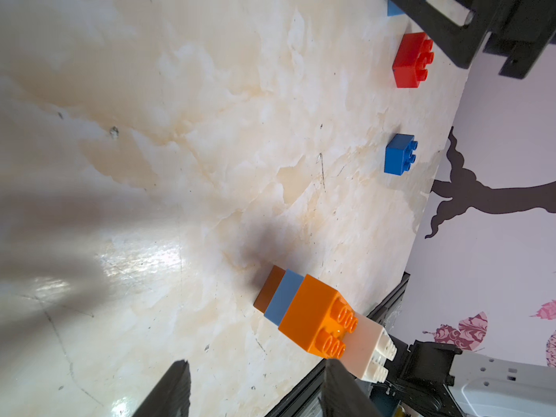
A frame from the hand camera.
what's the side-to-side gap from the fingers to the orange brick @ [318, 321]
A: 31 mm to the right B: 31 mm to the left
A: 31 mm to the right
Looking at this frame, how far are the fingertips from the blue brick @ [291, 281]?
A: 41 mm B: 58 mm
B: 58 mm
How far away along the pointing direction is the orange brick @ [318, 321] from the gripper fingertips?
A: 33 mm B: 18 mm C: 58 mm D: 10 mm
A: 33 mm
